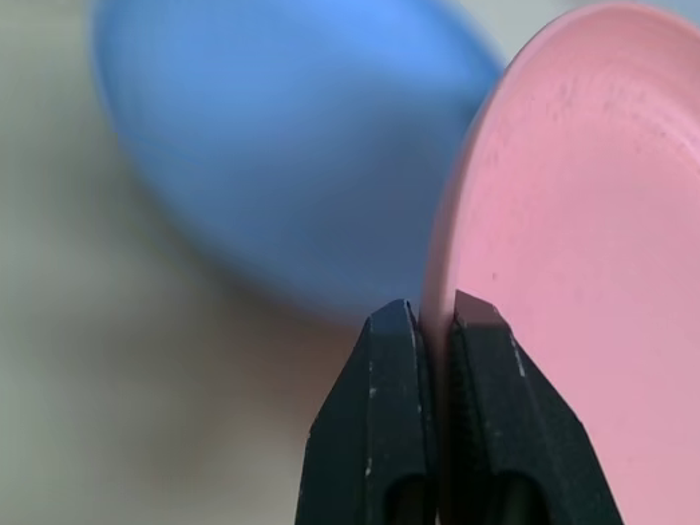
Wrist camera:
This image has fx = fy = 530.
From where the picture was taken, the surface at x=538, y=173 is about 13.7 centimeters away.
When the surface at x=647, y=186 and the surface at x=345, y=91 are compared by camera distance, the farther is the surface at x=345, y=91.
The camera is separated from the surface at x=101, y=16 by 20.1 centimeters.
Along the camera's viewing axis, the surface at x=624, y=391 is 13.6 centimeters out.
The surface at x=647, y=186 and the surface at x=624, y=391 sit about 7.2 centimeters from each other.
